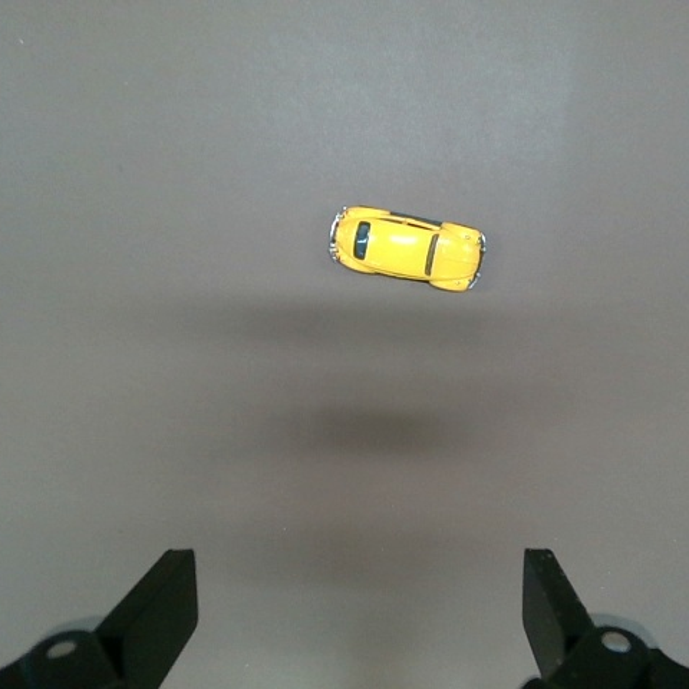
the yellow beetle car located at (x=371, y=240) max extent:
11cm
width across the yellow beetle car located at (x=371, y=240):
4cm
